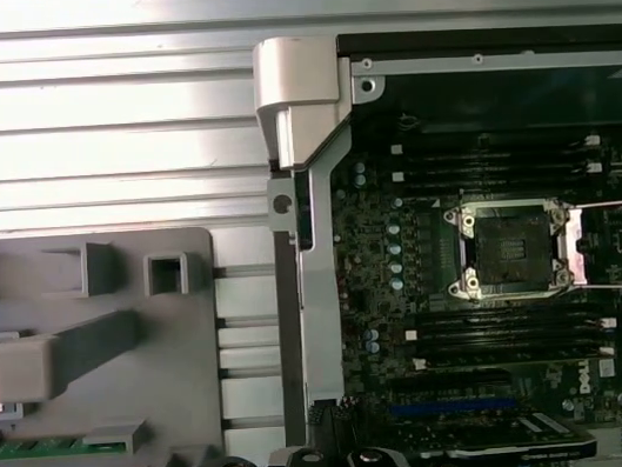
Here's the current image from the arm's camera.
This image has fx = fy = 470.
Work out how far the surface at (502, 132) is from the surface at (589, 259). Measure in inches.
4.7 inches
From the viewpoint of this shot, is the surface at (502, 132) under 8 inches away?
Nope
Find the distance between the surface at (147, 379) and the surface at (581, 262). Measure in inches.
13.4 inches
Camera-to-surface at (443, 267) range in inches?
13.9 inches
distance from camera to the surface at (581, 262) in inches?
13.6 inches
